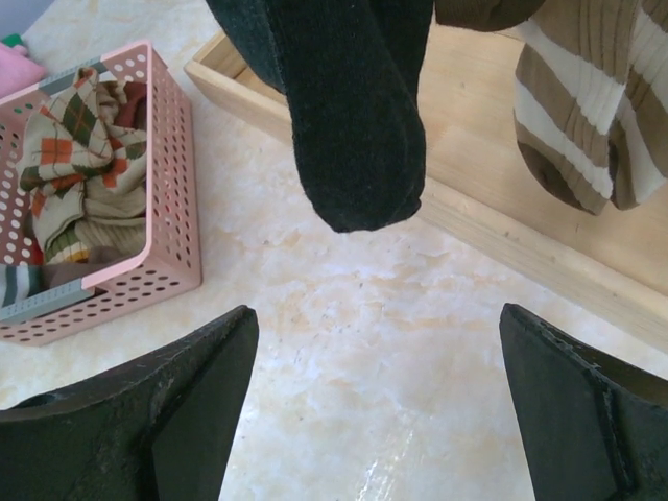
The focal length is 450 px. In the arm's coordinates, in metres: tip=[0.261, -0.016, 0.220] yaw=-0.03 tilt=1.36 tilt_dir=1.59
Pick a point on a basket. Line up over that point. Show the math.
Basket: at (158, 273)
Spot straight below the gripper: (447, 413)
Offset right in the picture ≈ -0.237 m
Offset up in the picture ≈ 0.114 m
Picture right, in the arm's axes = (cos(yaw), sin(yaw)) = (cos(-0.03), sin(-0.03)) = (1.000, -0.030)
Picture up, in the arm's axes = (-sin(yaw), cos(yaw)) = (0.030, 1.000)
Move = offset right × picture right + offset up × picture up = -0.237 × (1.000, -0.030) + 0.114 × (0.030, 1.000) = (-0.234, 0.121) m
New position = tip + move = (0.261, -0.016) + (-0.234, 0.121) = (0.027, 0.105) m
Length of the move = √((-0.234)² + 0.121²) = 0.263 m
Lined up before moving (within 0.02 m)? 0.263 ≥ 0.02, so no
